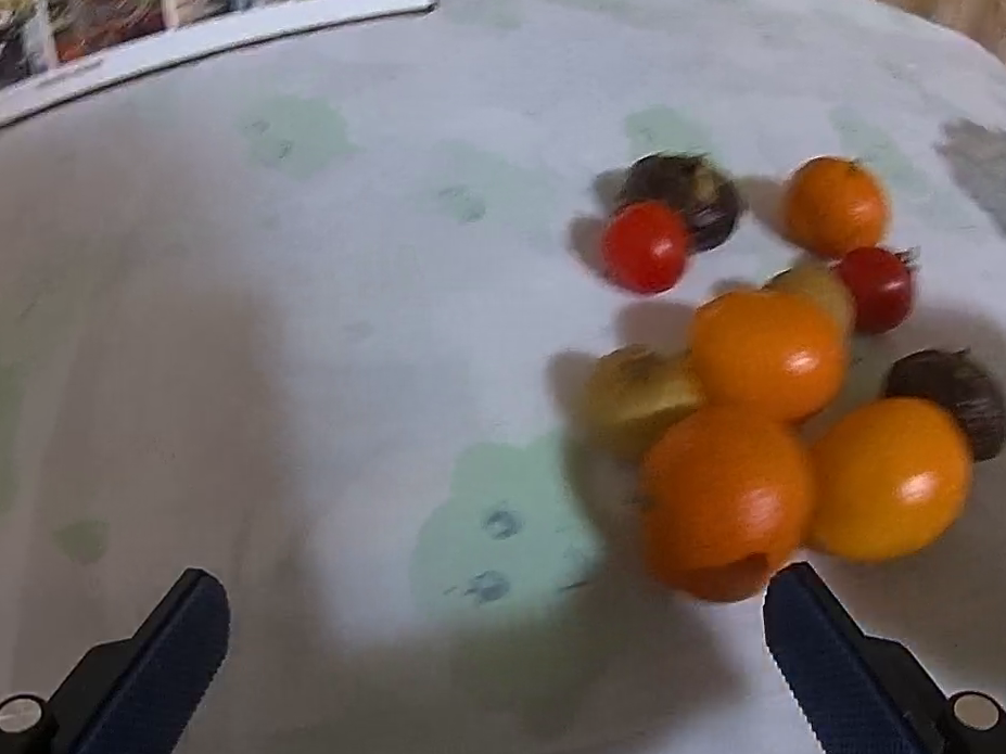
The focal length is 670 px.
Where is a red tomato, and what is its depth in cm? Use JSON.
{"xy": [642, 251], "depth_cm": 18.5}
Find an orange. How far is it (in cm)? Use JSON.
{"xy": [727, 486], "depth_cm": 11.5}
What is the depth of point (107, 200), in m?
0.212
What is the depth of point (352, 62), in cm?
28.8
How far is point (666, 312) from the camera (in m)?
0.192
